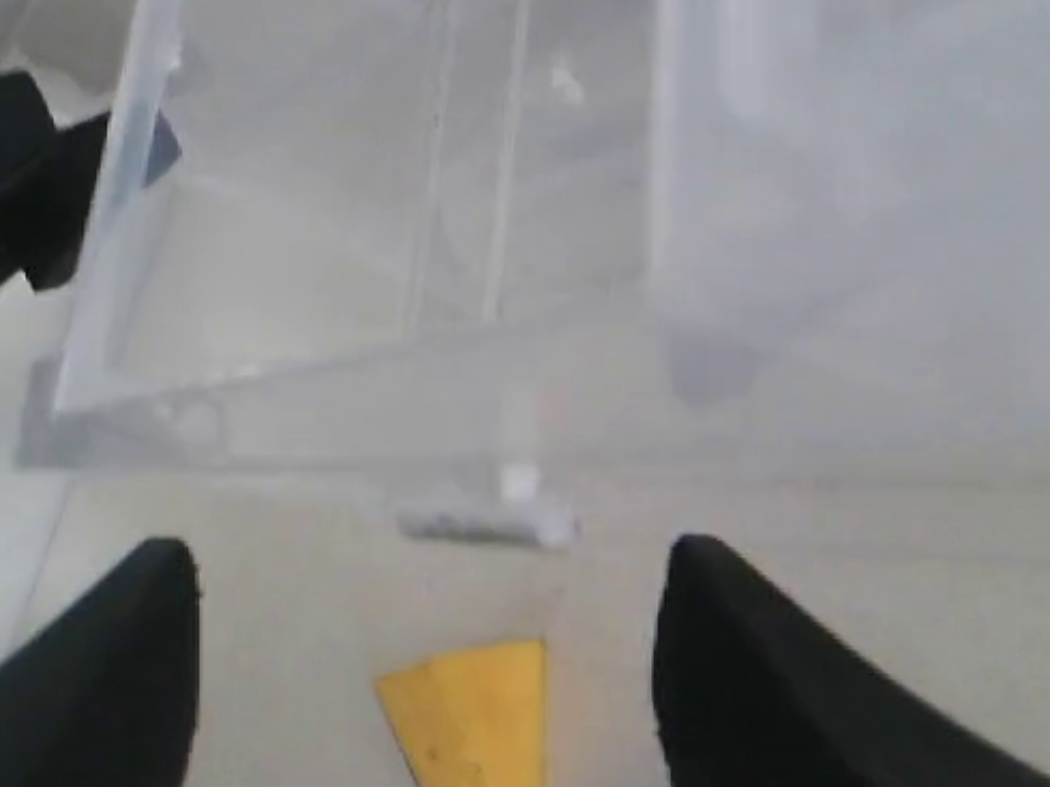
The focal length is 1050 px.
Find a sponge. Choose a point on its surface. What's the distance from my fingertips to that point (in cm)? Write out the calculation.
Where the fingertips would meet: pixel (423, 611), depth ≈ 12.0 cm
Sponge: pixel (476, 745), depth ≈ 31.7 cm
Ahead = object depth − fingertip depth = 31.7 − 12.0 = 19.7 cm
Right of the fingertips ≈ 1.5 cm
Down from the fingertips ≈ 9.2 cm
Distance = √(ahead² + right² + down²) = √(19.7² + 1.5² + 9.2²) = 21.8 cm
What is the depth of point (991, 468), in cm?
24.6
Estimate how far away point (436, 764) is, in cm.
32.3
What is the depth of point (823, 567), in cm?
27.3
